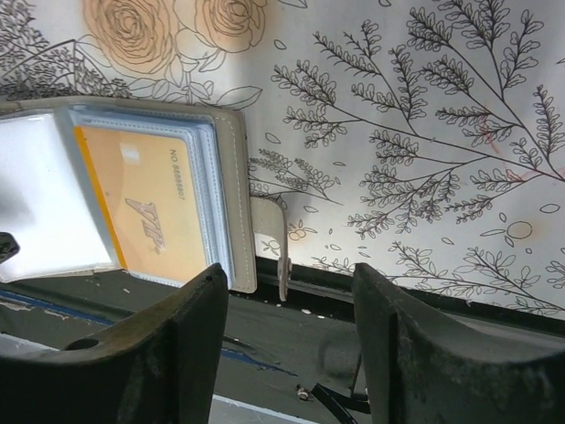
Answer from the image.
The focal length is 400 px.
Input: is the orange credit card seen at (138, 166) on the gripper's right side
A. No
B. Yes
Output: A.
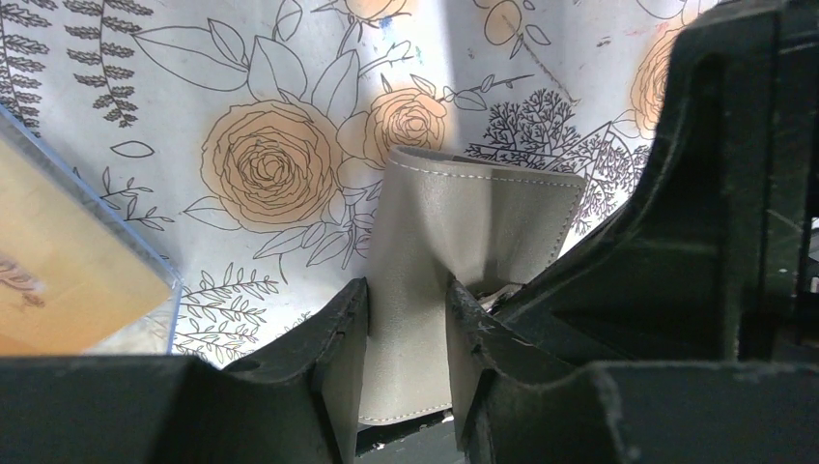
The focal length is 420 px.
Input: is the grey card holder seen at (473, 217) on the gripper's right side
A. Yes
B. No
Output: A.
